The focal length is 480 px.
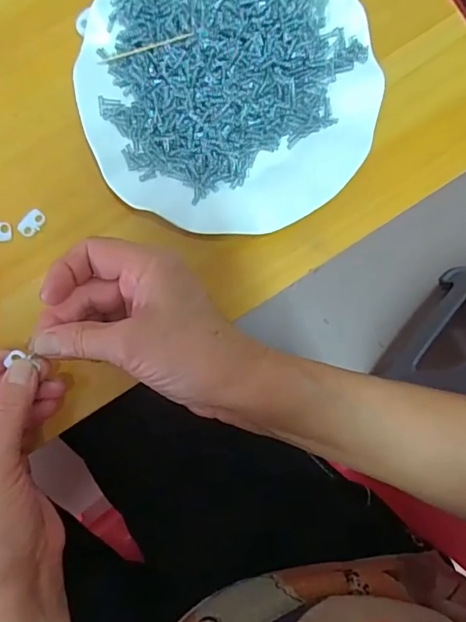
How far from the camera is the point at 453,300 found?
0.76 m

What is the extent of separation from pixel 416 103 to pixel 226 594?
380 mm

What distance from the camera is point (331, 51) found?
0.32 m

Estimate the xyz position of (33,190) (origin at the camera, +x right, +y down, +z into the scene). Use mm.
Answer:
(-128, -77, 304)

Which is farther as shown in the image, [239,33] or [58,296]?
[239,33]

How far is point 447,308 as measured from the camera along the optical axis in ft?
2.44

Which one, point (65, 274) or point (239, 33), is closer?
point (65, 274)

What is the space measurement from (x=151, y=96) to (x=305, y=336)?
59.0 centimetres

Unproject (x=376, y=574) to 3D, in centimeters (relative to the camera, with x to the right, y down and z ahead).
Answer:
(10.1, 18.7, 33.4)

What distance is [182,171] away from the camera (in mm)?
305

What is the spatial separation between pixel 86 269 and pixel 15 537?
0.14 metres

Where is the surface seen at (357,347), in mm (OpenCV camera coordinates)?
(222, 68, 875)

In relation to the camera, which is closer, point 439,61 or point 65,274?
point 65,274

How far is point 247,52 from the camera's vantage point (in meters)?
0.31

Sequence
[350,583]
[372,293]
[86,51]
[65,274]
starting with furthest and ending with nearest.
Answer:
[372,293] → [350,583] → [86,51] → [65,274]

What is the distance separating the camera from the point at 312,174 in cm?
31.2

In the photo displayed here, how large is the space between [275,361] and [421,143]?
0.20 meters

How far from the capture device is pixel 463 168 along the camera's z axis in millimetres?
343

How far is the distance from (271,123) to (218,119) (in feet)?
0.12

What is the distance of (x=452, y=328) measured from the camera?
0.83 meters

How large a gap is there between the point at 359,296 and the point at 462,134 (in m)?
0.54

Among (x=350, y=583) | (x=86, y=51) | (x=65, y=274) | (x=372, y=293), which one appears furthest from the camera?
(x=372, y=293)

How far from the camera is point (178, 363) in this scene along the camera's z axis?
0.23 metres
